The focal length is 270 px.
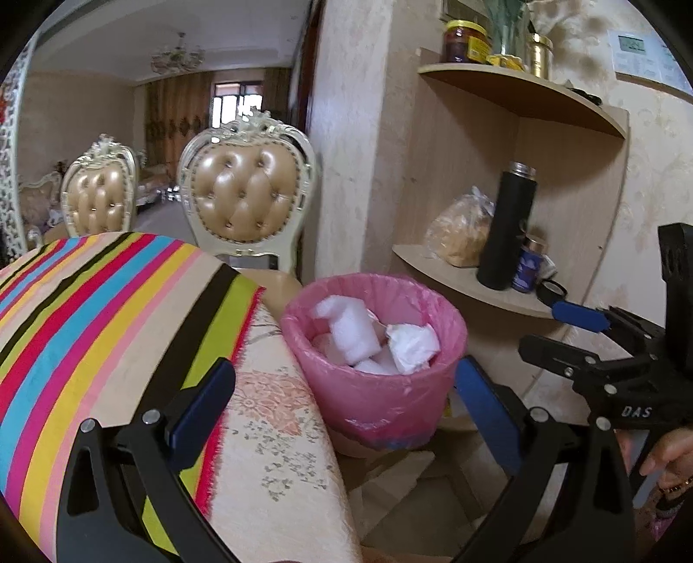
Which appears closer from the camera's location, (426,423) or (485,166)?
(426,423)

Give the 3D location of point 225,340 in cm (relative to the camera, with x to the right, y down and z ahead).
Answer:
(-14.1, 6.4, 28.4)

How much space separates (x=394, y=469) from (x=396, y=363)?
357 mm

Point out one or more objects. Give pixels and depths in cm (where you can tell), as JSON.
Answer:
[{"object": "pink liner", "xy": [377, 389], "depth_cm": 23.6}, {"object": "striped cloth", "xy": [108, 312]}]

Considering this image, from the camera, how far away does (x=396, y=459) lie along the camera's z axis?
519 millimetres

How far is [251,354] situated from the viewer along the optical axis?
274 millimetres

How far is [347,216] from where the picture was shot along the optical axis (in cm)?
62.8

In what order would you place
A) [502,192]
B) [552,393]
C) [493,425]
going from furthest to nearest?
1. [552,393]
2. [502,192]
3. [493,425]

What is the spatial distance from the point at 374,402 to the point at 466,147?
1.588 ft

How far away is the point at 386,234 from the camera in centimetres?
52.2

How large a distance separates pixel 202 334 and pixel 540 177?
65.7 cm

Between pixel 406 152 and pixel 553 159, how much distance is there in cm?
31.5

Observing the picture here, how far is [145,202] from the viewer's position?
3221 millimetres

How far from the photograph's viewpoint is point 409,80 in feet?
1.19

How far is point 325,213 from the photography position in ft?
2.87

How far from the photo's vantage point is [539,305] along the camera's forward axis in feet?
1.22

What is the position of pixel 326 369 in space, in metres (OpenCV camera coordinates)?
(-0.019, 0.081, 0.250)

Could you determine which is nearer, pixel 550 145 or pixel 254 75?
pixel 550 145
